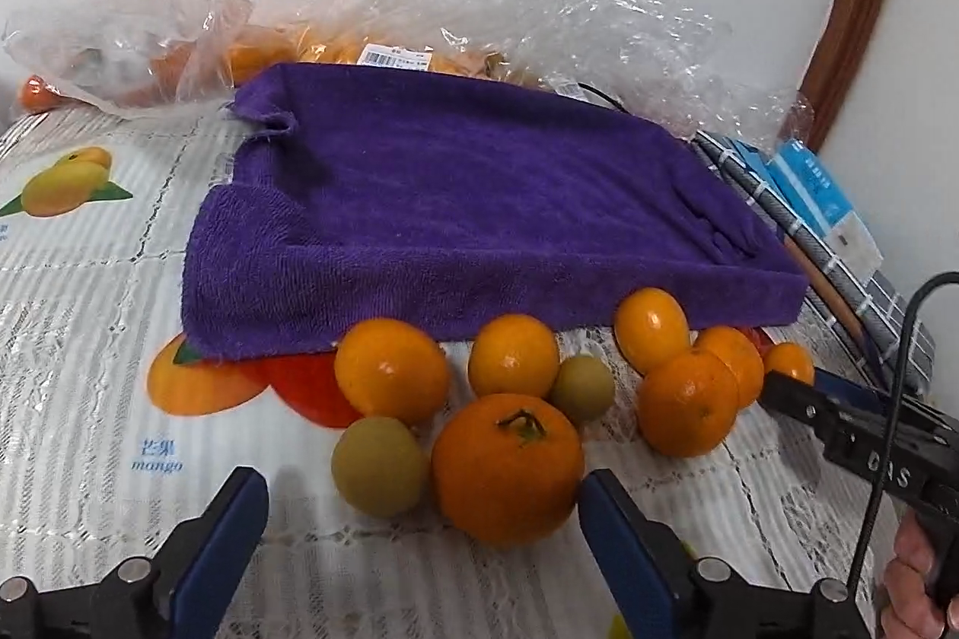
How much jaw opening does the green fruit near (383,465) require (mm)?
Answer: Maybe 28 mm.
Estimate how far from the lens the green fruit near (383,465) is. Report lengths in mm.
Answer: Depth: 118 mm.
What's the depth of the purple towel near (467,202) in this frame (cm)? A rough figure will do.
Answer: Roughly 24 cm.
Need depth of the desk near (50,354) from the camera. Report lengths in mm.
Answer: I'd estimate 134 mm.
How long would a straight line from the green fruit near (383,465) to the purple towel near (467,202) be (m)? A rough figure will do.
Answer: About 0.16 m, straight-line.
